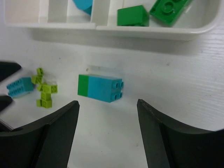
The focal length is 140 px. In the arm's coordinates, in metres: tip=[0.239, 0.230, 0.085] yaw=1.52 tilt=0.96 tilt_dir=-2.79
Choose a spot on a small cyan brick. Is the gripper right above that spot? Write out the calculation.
Small cyan brick: at (19, 86)
Spot straight below the gripper: (130, 97)
Gap right in the image ≈ -0.238 m
Gap up in the image ≈ 0.017 m
Image right, in the arm's axes = (cos(yaw), sin(yaw)) = (cos(1.52), sin(1.52)) = (0.051, 0.999)
Image up, in the arm's axes = (-sin(yaw), cos(yaw)) = (-0.999, 0.051)
Move = gap right * image right + gap up * image up = -0.238 * (0.051, 0.999) + 0.017 * (-0.999, 0.051) = (-0.029, -0.237) m
Goal = tip + move = (0.239, 0.230) + (-0.029, -0.237) = (0.210, -0.007) m
Length of the move = sqrt((-0.029)^2 + (-0.237)^2) = 0.239 m
Lined up (within 0.02 m)? 0.239 >= 0.02, so no
